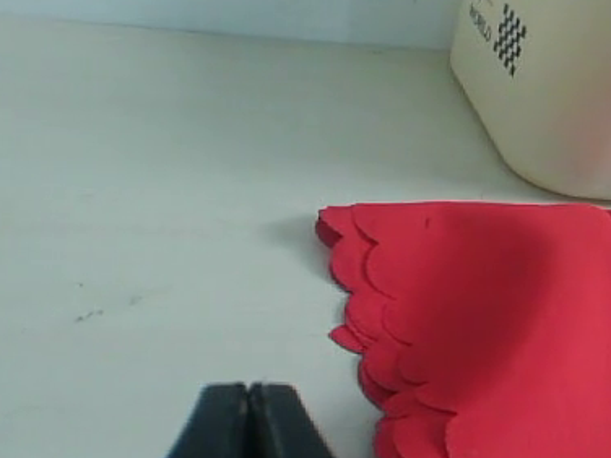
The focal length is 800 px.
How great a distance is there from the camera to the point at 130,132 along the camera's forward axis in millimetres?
515

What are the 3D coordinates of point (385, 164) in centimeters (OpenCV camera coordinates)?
(5.2, -4.2, 52.9)

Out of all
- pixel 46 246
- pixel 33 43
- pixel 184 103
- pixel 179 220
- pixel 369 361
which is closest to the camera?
pixel 369 361

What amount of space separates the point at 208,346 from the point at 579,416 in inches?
6.44

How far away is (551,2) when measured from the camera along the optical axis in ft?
1.597

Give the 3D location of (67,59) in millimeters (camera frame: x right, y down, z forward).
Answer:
(-177, -127, 586)

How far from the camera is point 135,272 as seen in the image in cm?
40.2

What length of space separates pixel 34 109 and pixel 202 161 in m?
0.122

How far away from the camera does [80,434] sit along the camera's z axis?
1.037 feet

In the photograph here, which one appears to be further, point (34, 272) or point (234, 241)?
point (234, 241)

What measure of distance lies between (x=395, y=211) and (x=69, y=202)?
0.185 metres

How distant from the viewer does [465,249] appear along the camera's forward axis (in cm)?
43.7

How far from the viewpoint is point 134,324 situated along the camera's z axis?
372 mm

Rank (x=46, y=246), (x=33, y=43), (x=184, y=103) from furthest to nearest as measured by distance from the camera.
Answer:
(x=33, y=43), (x=184, y=103), (x=46, y=246)

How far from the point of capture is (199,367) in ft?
1.168

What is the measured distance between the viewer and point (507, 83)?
53.8 cm

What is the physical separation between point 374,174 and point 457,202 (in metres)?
0.064

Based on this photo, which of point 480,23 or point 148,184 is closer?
point 148,184

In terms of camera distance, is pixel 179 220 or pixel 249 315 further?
pixel 179 220

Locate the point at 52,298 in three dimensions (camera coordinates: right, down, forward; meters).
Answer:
(-0.122, 0.033, 0.377)

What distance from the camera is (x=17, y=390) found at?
1.079 feet

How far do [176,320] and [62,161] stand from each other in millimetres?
154

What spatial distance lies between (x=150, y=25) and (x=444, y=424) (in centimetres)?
43.7
